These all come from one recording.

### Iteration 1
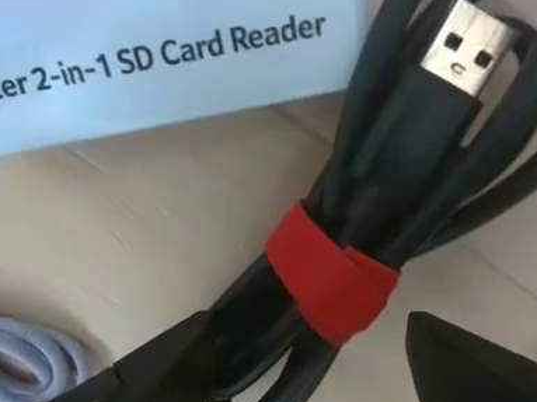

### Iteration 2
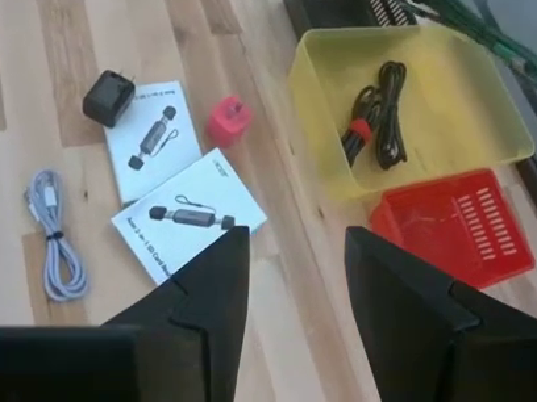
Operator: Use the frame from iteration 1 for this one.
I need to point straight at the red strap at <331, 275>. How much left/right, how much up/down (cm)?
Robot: Right 0.1 cm; up 2.0 cm
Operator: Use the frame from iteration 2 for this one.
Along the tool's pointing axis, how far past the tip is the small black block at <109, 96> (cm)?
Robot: 28.1 cm
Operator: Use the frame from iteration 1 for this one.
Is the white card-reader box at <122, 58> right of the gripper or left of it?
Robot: Left
